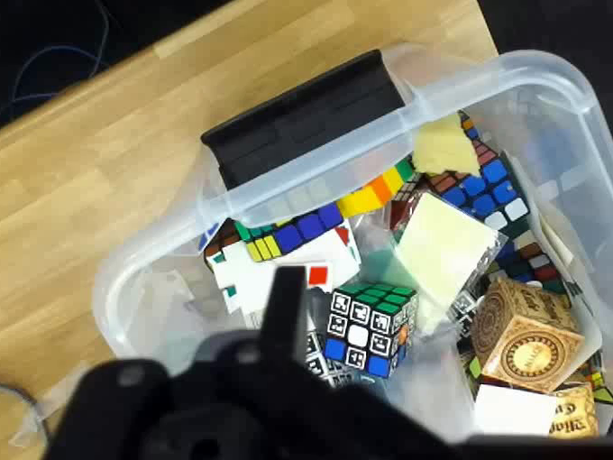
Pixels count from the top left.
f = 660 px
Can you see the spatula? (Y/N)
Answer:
N.
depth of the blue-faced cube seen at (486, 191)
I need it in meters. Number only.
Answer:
0.557
